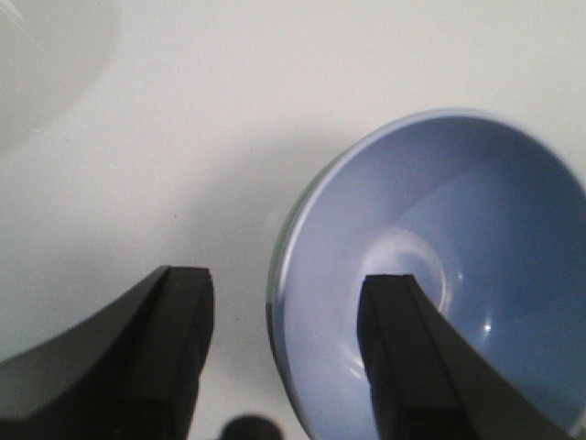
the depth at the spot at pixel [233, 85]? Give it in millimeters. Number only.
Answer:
219
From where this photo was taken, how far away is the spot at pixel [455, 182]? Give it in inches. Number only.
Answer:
7.6
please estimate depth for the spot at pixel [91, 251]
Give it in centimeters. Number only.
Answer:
20.7
